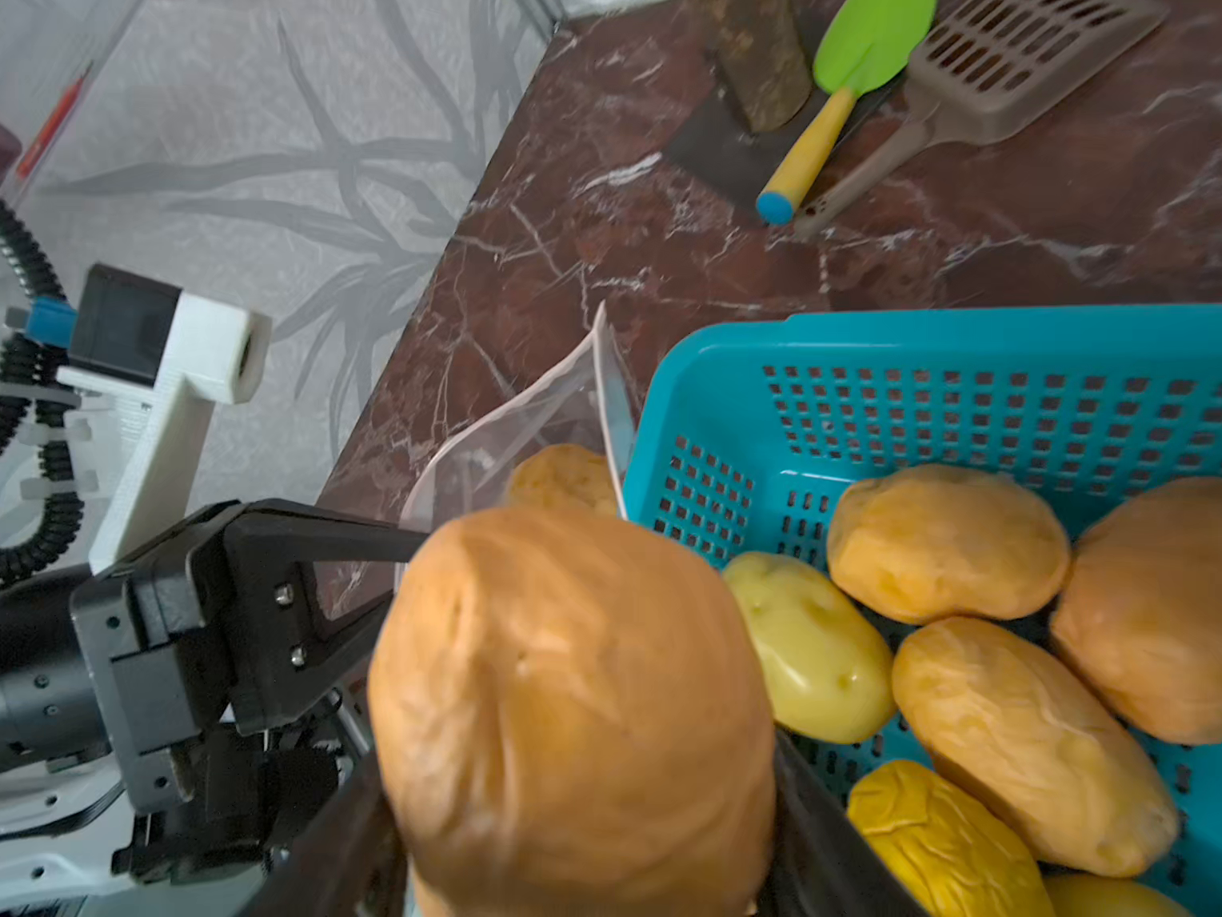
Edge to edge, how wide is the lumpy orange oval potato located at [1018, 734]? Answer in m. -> approximately 0.054 m
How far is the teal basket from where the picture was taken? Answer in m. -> approximately 0.197 m
